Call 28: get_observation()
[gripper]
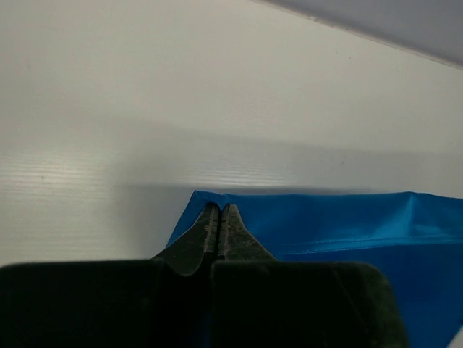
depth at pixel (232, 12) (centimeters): 34.3
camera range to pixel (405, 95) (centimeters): 44.6
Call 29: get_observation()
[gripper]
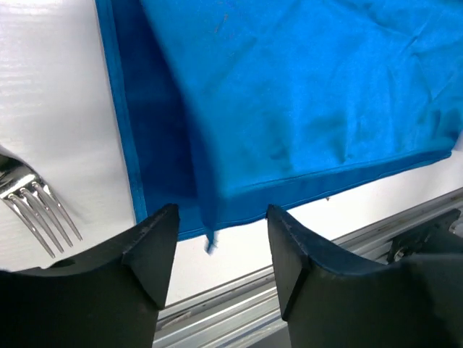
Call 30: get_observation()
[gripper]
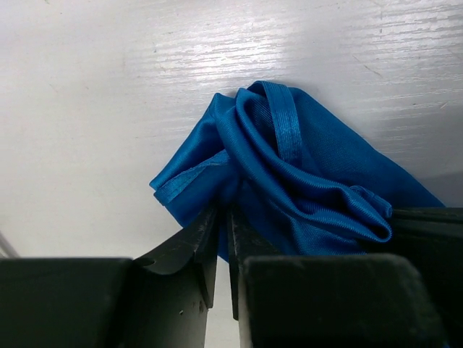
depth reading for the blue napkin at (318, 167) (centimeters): 11.9
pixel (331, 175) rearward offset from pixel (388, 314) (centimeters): 8.9
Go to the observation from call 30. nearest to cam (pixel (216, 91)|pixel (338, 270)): pixel (338, 270)
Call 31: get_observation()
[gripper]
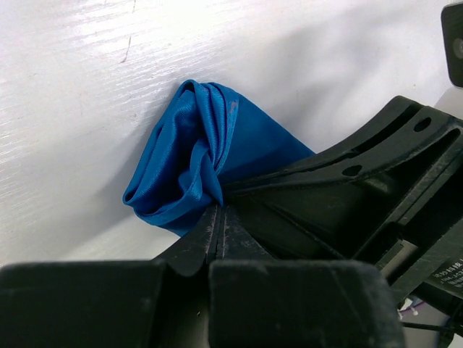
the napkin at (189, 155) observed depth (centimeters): 14.3
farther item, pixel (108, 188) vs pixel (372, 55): pixel (372, 55)
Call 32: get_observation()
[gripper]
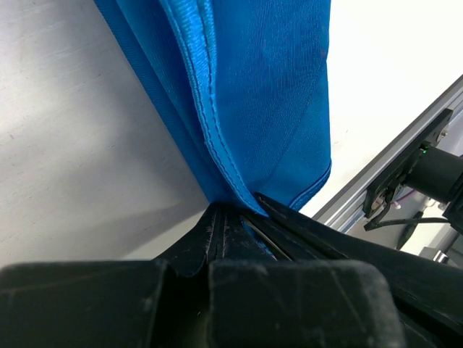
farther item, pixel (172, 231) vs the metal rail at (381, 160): metal rail at (381, 160)
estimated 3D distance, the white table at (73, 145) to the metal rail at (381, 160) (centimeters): 31.8
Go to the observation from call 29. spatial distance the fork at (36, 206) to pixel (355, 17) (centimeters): 28.4
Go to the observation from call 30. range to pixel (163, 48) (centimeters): 13.3
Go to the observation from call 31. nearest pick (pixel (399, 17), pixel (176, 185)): pixel (176, 185)
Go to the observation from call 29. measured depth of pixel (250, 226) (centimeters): 28.5
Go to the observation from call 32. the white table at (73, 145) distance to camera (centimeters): 8.9
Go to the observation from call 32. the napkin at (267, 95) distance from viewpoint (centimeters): 12.5
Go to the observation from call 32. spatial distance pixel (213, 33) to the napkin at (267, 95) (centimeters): 4.3
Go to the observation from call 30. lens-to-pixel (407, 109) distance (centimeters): 11.8
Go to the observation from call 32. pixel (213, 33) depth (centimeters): 9.0
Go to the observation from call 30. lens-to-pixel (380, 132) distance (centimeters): 12.3
